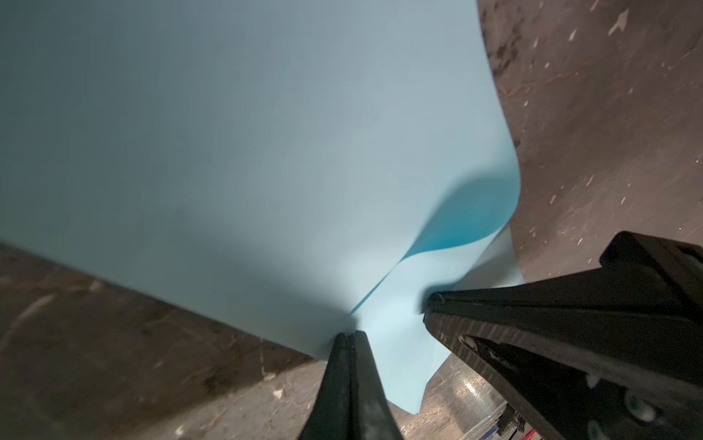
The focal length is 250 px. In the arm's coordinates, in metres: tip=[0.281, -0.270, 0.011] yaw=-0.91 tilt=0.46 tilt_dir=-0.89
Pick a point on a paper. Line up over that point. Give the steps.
Paper: at (240, 151)
Spot straight below the gripper: (344, 343)
Offset right in the image ≈ -0.024 m
Offset up in the image ≈ 0.075 m
Image right, in the arm's axes = (cos(yaw), sin(yaw)) = (cos(-0.91), sin(-0.91)) = (0.614, -0.790)
Image up, in the arm's axes = (-sin(yaw), cos(yaw)) = (0.790, 0.614)
Move = offset right × image right + offset up × image up = -0.024 × (0.614, -0.790) + 0.075 × (0.790, 0.614) = (0.045, 0.065) m
Goal = tip + move = (0.281, -0.270) + (0.045, 0.065) = (0.326, -0.205) m
Length of the move = √(0.045² + 0.065²) = 0.079 m
Lined up already (within 0.02 m)? 0.079 ≥ 0.02, so no
